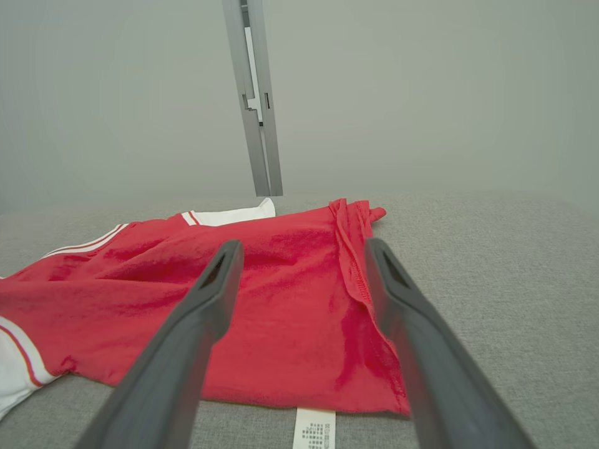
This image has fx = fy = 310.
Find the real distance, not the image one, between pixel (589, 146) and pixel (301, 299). It's about 79 cm.
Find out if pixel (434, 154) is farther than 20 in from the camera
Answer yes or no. yes
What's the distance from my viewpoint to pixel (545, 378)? Close to 21 cm.
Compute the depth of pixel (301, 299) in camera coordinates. Looks like 28 cm.
